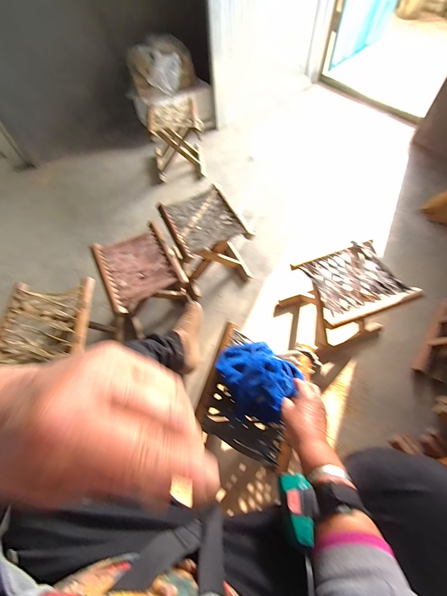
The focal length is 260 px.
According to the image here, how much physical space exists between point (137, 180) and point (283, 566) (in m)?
1.505

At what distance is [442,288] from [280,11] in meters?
1.571

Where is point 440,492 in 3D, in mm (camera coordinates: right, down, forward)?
(276, 247, 329)

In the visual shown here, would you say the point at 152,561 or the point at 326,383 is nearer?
the point at 152,561

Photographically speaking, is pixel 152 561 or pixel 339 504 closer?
pixel 152 561

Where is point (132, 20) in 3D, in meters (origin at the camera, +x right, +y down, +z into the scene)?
(-0.438, -1.338, 1.249)

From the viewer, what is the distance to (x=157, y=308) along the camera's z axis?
94.4 cm

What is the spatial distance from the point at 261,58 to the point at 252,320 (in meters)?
1.531

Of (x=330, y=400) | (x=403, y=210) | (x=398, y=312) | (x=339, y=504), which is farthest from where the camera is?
(x=403, y=210)

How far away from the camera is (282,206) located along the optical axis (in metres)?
1.297

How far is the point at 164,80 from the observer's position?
1.238 meters

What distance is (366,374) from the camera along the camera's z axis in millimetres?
831

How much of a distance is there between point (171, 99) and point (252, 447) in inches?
60.43

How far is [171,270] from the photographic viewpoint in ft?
2.501

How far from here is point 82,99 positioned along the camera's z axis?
1.367 m

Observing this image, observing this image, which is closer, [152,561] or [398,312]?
[152,561]

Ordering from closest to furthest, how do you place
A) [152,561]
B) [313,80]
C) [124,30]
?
1. [152,561]
2. [124,30]
3. [313,80]

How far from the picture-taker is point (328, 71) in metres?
1.719

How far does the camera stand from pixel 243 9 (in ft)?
4.030

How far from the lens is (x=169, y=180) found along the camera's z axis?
1.304 m

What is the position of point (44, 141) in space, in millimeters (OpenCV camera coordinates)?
(-965, -843, 1398)

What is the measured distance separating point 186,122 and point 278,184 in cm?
53.3

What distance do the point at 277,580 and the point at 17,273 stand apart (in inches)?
51.65
